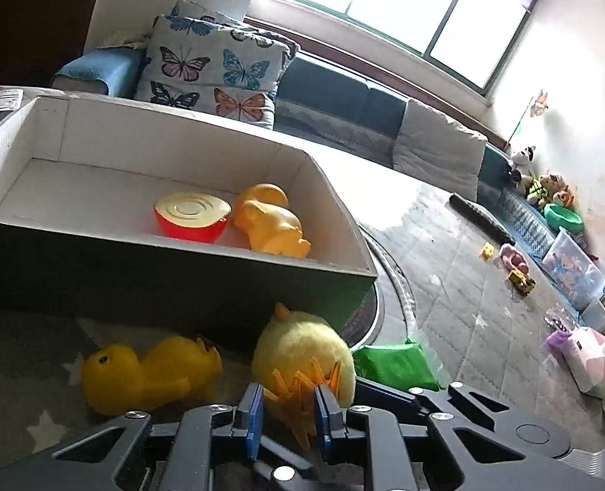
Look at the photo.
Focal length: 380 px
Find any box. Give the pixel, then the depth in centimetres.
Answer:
(144,274), 18.4 centimeters
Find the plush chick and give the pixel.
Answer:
(303,351)
